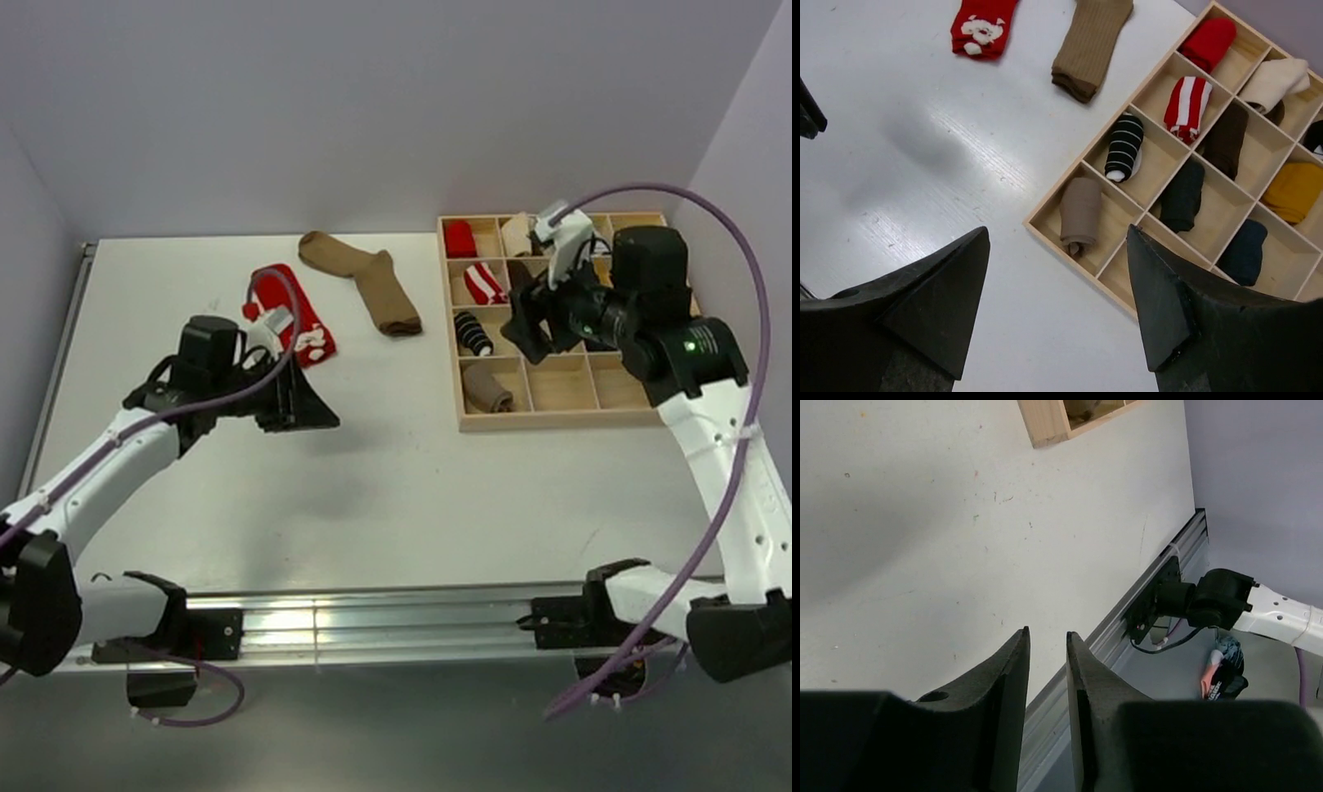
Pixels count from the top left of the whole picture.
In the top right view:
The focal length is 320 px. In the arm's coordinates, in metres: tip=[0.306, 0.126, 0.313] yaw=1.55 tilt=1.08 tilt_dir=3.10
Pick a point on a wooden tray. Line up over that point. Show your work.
Wooden tray: at (1069, 253)
Where the gripper would land: (1056, 251)
Gap right in the picture ≈ 0.018 m
Gap up in the picture ≈ -0.003 m
Picture right, in the arm's axes = (cos(yaw), sin(yaw)) = (cos(1.55), sin(1.55)) = (0.021, 1.000)
Picture up, in the arm's axes = (-sin(yaw), cos(yaw)) = (-1.000, 0.021)
Move = gap right * picture right + gap up * picture up = 0.018 * (0.021, 1.000) + (-0.003) * (-1.000, 0.021) = (0.003, 0.018) m
New position = tip + move = (0.306, 0.126) + (0.003, 0.018) = (0.309, 0.144) m
Length of the move = sqrt(0.003^2 + 0.018^2) = 0.018 m
Already lined up (within 0.02 m)? 0.018 < 0.02, so yes
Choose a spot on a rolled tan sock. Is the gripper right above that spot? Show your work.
Rolled tan sock: at (1081, 214)
Where the gripper would land: (1056, 251)
Gap right in the picture ≈ 0.031 m
Gap up in the picture ≈ 0.046 m
Picture right, in the arm's axes = (cos(yaw), sin(yaw)) = (cos(1.55), sin(1.55)) = (0.021, 1.000)
Picture up, in the arm's axes = (-sin(yaw), cos(yaw)) = (-1.000, 0.021)
Move = gap right * picture right + gap up * picture up = 0.031 * (0.021, 1.000) + 0.046 * (-1.000, 0.021) = (-0.045, 0.032) m
New position = tip + move = (0.306, 0.126) + (-0.045, 0.032) = (0.261, 0.158) m
Length of the move = sqrt((-0.045)^2 + 0.032^2) = 0.055 m
Lined up (within 0.02 m)? 0.055 >= 0.02, so no
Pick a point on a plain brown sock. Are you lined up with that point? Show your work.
Plain brown sock: at (1091, 45)
Where the gripper would land: (1056, 251)
Gap right in the picture ≈ 0.051 m
Gap up in the picture ≈ 0.320 m
Picture right, in the arm's axes = (cos(yaw), sin(yaw)) = (cos(1.55), sin(1.55)) = (0.021, 1.000)
Picture up, in the arm's axes = (-sin(yaw), cos(yaw)) = (-1.000, 0.021)
Move = gap right * picture right + gap up * picture up = 0.051 * (0.021, 1.000) + 0.320 * (-1.000, 0.021) = (-0.319, 0.058) m
New position = tip + move = (0.306, 0.126) + (-0.319, 0.058) = (-0.013, 0.184) m
Length of the move = sqrt((-0.319)^2 + 0.058^2) = 0.324 m
Lined up (within 0.02 m)? 0.324 >= 0.02, so no
